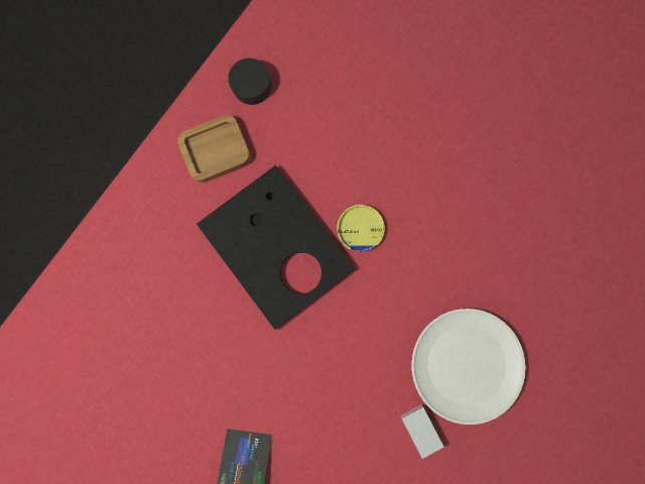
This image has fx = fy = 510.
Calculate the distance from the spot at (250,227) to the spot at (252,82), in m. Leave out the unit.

0.189

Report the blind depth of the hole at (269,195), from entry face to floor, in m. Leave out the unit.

0.012

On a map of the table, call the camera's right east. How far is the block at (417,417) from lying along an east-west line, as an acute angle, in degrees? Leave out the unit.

63

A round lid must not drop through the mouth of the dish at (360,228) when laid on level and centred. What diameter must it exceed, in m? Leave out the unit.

0.058

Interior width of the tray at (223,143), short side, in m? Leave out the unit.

0.052

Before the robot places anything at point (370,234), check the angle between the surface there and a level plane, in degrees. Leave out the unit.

0

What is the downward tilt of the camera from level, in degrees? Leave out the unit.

84

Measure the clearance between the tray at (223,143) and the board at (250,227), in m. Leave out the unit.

0.026

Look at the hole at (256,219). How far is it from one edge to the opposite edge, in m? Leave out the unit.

0.017

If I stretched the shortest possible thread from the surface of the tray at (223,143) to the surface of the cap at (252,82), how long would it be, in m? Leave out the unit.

0.027

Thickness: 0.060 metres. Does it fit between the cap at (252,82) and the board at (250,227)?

Yes.

